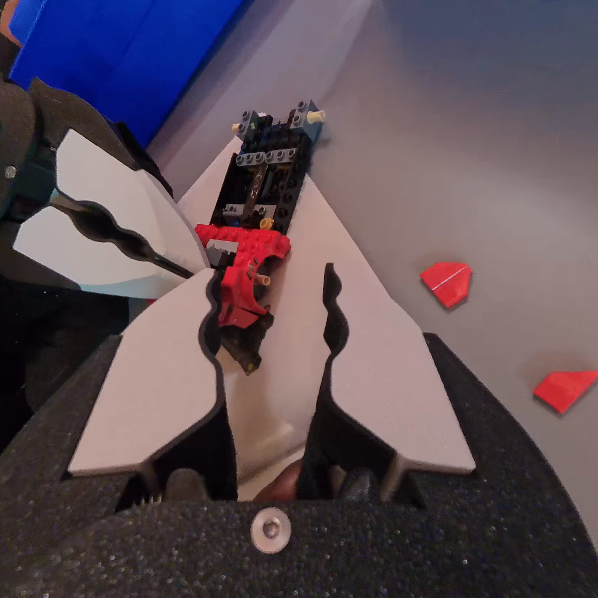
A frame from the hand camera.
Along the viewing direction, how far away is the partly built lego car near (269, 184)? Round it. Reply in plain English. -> It's 19 cm away.
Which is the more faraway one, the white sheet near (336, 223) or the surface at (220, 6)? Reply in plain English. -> It would be the surface at (220, 6).
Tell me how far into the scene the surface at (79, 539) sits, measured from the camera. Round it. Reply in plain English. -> Its depth is about 5 cm.
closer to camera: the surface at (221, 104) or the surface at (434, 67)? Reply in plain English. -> Going with the surface at (434, 67).
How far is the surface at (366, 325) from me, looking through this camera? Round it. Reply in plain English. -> I'd say 10 cm.
